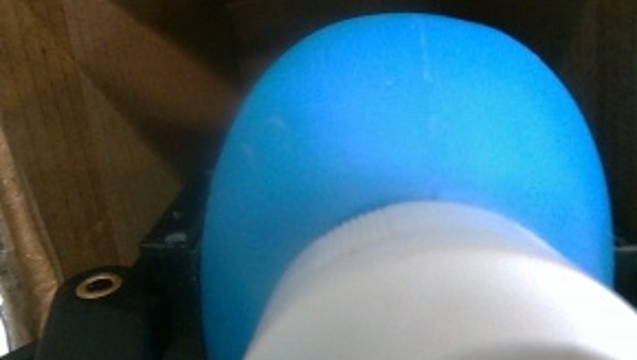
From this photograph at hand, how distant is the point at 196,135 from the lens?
141 millimetres

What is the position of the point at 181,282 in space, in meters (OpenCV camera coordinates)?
(-0.023, 0.017, 0.082)

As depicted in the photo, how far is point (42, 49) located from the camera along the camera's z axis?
0.078m

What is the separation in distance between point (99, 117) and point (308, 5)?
12.8 centimetres

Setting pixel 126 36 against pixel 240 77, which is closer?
pixel 126 36

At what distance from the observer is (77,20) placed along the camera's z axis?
0.089 m

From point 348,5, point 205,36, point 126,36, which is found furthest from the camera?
point 348,5

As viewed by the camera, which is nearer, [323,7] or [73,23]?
[73,23]

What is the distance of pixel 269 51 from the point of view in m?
0.204

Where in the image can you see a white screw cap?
[449,315]

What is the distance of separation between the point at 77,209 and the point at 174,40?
0.069 m

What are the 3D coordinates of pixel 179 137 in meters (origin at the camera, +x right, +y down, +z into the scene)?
(-0.037, -0.012, 0.128)

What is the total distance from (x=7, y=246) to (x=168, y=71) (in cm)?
7.2

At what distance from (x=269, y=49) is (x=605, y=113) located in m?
0.150

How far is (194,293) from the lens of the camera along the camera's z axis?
8.2cm

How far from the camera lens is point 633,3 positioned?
0.235ft

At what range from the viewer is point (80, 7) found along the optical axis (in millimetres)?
90

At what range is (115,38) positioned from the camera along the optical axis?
10.2cm
